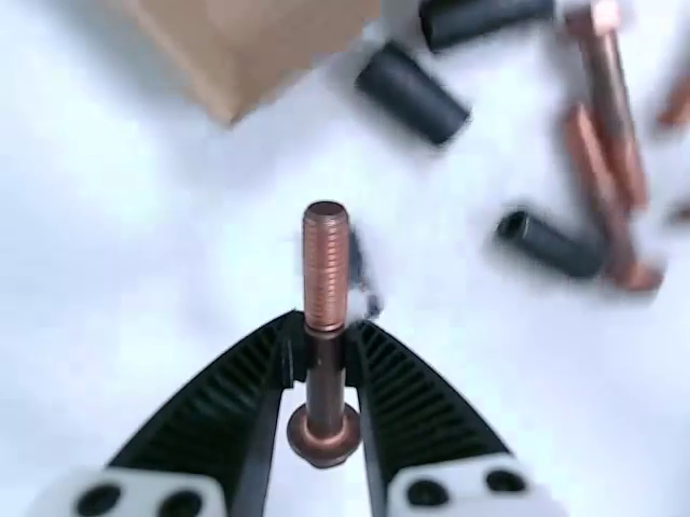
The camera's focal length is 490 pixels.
camera to the bolt located at (323, 252) distance pls
(a) 31.0 cm
(b) 18.6 cm
(c) 11.1 cm
Answer:
c
Pixel (575, 224) is how far from pixel (647, 208)?
(a) 2.4 cm
(b) 4.9 cm
Answer:
a
Please identify which of pixel (576, 441) and pixel (500, 102) is nearest the camera.
(a) pixel (500, 102)
(b) pixel (576, 441)
Answer:
a
How far is pixel (576, 441) away from the bolt located at (323, 252)?
(a) 16.7 cm
(b) 30.1 cm
Answer:
a
